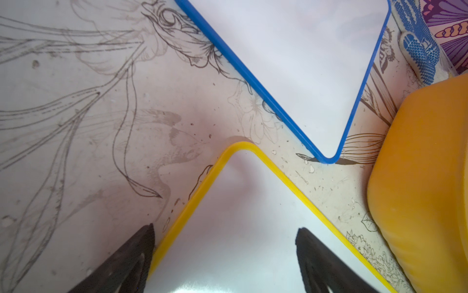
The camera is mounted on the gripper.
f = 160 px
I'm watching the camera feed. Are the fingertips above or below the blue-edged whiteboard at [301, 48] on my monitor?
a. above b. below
b
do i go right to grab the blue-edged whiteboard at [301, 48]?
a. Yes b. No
a
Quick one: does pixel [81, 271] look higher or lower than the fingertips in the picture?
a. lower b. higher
a
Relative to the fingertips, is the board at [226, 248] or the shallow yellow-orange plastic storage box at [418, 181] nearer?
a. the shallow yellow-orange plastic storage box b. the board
b
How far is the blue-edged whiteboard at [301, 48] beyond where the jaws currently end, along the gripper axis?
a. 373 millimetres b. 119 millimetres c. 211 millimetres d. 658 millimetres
b
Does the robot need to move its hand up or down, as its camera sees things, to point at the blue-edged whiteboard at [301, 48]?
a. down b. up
b
